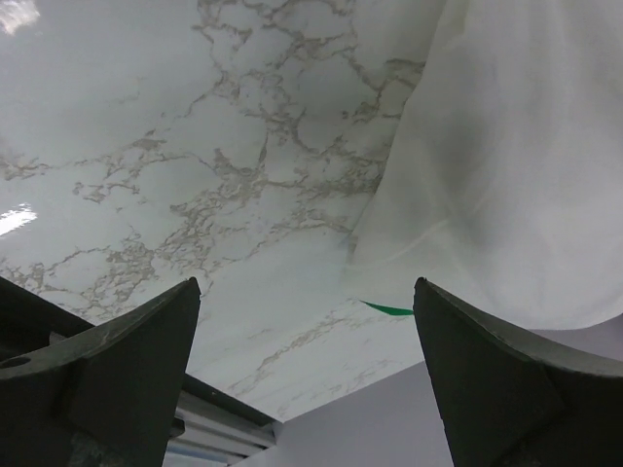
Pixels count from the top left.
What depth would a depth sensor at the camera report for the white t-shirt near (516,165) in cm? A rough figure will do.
Approx. 14 centimetres.
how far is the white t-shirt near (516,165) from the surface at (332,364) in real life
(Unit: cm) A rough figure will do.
Approx. 28 centimetres.
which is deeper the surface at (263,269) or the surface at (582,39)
The surface at (263,269).
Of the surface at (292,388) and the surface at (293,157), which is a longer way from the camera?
The surface at (292,388).
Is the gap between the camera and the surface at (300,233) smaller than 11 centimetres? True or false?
False.
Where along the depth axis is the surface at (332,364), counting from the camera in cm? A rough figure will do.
Approx. 37 centimetres.
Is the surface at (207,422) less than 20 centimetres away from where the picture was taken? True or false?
False.
